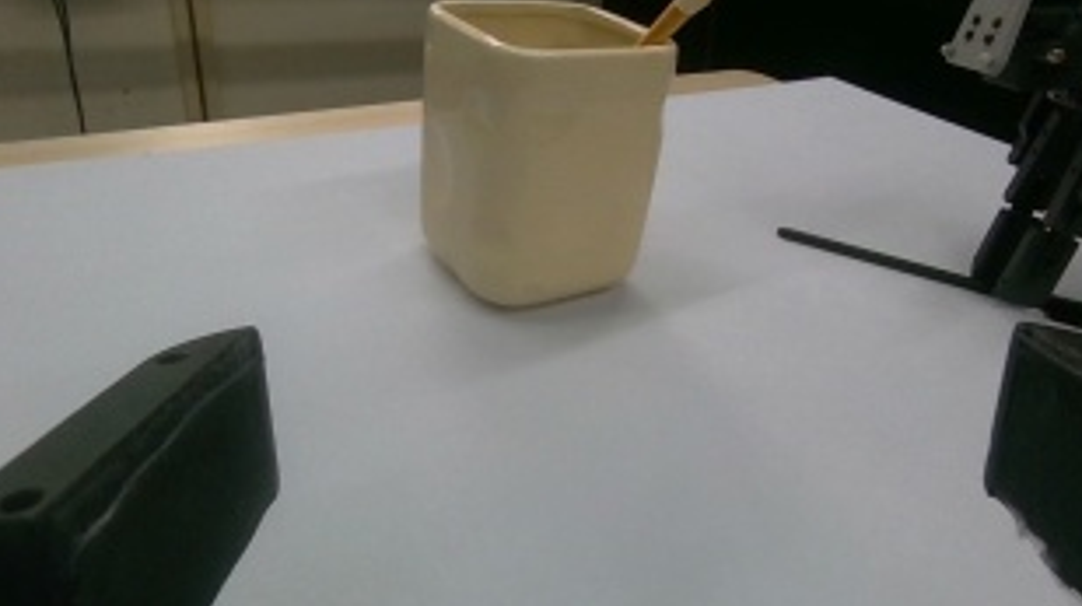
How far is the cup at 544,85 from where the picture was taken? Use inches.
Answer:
10.4
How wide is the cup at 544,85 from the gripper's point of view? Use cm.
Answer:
9.8
